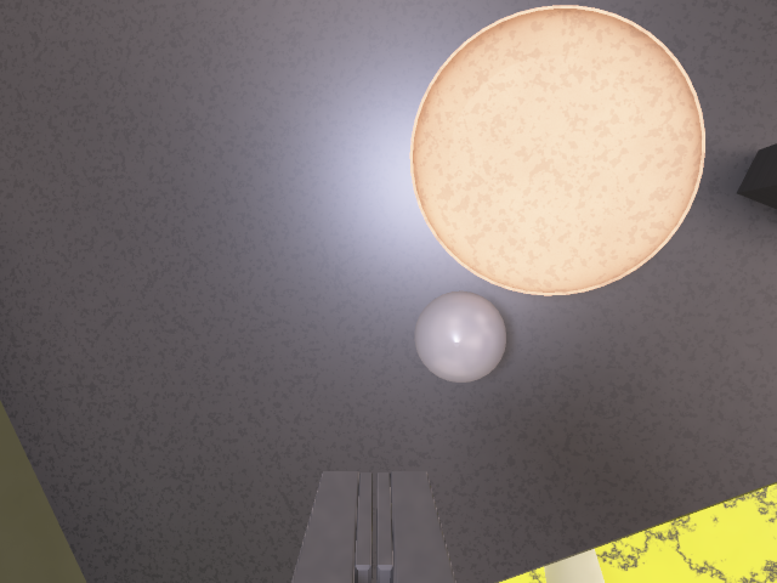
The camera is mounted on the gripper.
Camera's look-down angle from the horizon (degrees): 78
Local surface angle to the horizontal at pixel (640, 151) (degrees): 0
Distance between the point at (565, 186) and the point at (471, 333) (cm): 9
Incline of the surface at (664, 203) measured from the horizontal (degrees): 30
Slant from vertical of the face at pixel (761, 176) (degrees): 0
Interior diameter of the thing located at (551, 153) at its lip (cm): 13
